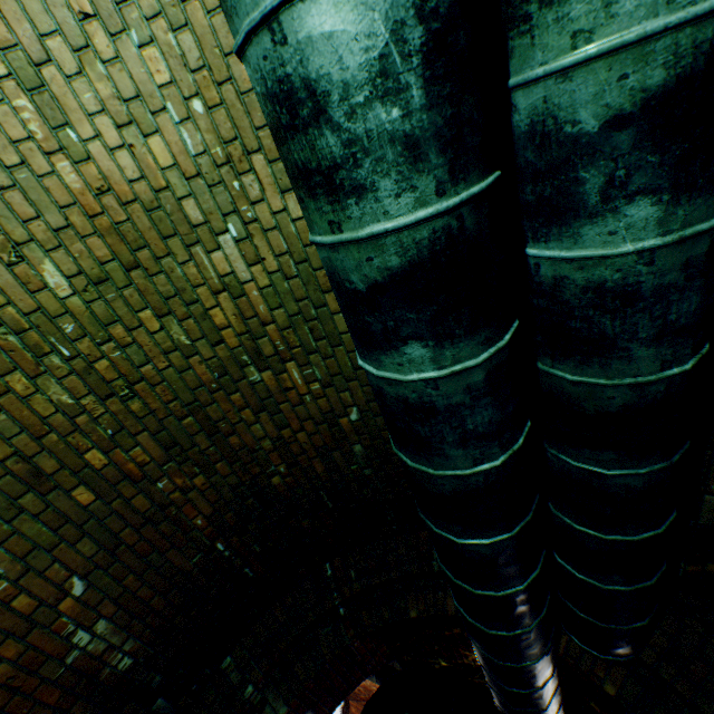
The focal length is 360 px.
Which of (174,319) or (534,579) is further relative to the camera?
(174,319)

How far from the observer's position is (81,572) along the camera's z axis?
2.34 metres

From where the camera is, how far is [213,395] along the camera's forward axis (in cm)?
256

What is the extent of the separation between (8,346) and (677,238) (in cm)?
295

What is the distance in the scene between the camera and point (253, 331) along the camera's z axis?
7.97 feet

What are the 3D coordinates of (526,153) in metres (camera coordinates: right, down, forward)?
(0.51, -0.62, 1.08)

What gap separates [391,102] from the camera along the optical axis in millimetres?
805

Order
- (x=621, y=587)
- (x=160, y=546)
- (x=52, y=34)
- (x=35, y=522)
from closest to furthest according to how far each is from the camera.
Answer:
(x=52, y=34) < (x=621, y=587) < (x=35, y=522) < (x=160, y=546)

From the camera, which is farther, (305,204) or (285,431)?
(285,431)

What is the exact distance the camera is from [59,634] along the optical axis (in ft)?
7.41

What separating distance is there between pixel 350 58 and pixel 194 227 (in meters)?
1.61

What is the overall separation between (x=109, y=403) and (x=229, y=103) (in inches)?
74.3

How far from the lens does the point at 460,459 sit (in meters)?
1.39

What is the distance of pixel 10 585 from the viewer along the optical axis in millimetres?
2062

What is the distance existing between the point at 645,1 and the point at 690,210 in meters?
0.51

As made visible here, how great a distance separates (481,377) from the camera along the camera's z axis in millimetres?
1207

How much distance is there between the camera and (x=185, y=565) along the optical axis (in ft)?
9.32

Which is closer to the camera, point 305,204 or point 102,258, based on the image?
point 305,204

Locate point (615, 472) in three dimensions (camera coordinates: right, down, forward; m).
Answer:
(1.11, 0.49, 1.53)

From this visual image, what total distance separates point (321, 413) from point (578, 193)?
2216mm

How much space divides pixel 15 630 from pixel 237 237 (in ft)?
8.68

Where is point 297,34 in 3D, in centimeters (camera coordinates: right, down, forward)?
(-13, -69, 76)

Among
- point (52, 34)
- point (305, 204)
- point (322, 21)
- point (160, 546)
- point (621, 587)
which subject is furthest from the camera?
point (160, 546)
